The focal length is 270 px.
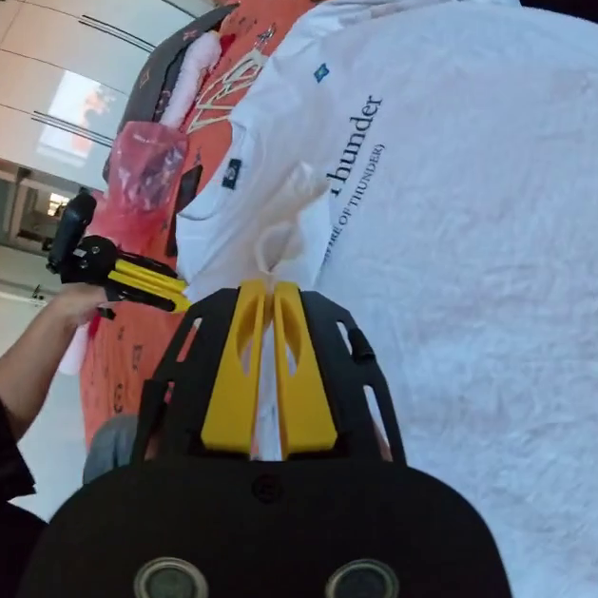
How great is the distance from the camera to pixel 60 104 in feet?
3.689

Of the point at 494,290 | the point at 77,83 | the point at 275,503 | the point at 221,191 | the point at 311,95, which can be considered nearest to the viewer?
the point at 275,503

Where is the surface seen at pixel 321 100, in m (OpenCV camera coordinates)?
(0.030, -0.201, 0.230)

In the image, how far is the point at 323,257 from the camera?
20.7cm

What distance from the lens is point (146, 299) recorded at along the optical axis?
0.283 metres

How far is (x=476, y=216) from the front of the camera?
13.8 cm

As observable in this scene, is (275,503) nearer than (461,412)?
Yes

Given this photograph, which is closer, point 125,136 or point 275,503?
point 275,503

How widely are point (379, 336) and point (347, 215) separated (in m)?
0.095

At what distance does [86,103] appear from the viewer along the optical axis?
49.14 inches

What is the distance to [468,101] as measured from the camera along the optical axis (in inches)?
5.34

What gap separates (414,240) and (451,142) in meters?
0.073

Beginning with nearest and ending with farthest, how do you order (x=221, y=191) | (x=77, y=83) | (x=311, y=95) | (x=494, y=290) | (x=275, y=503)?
(x=275, y=503) < (x=494, y=290) < (x=311, y=95) < (x=221, y=191) < (x=77, y=83)

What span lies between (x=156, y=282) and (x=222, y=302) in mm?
232

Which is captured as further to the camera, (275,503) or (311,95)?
(311,95)

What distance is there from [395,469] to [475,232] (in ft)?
0.460

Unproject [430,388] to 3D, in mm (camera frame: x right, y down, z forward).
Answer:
(77, 52, 144)

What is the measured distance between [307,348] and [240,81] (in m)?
0.539

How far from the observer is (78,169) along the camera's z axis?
5.027 feet

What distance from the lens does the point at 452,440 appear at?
127 millimetres

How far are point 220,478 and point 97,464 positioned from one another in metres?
0.336

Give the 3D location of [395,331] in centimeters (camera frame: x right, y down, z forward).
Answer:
(6.1, 2.1, 16.4)

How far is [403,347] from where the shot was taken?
0.159 m
